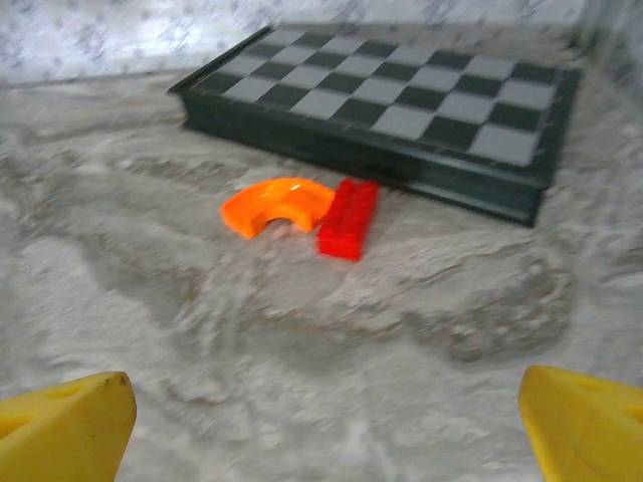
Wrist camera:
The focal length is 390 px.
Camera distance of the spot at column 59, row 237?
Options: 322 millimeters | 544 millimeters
322 millimeters
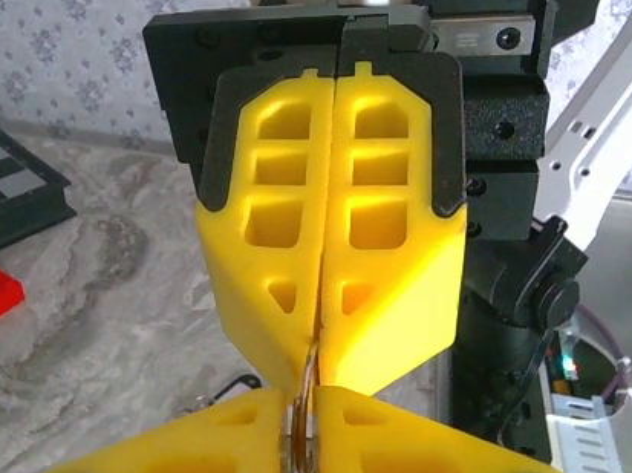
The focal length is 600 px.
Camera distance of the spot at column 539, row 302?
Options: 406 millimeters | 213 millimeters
406 millimeters
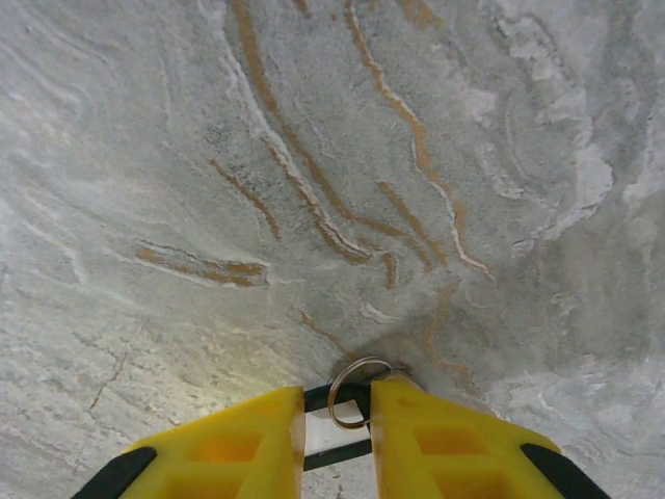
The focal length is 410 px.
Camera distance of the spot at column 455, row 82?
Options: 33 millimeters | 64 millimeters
64 millimeters
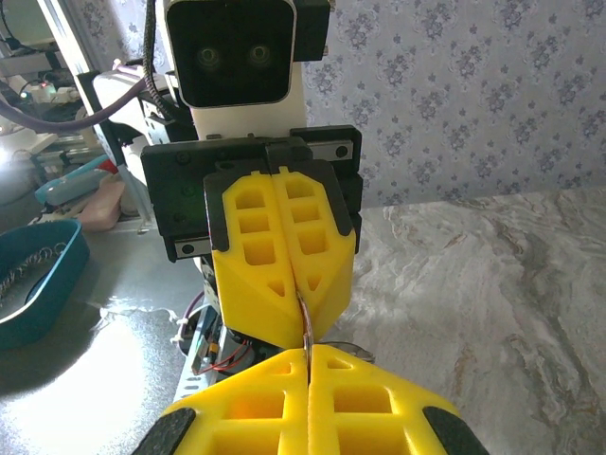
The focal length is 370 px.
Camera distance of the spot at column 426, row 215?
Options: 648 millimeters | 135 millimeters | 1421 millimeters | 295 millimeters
648 millimeters
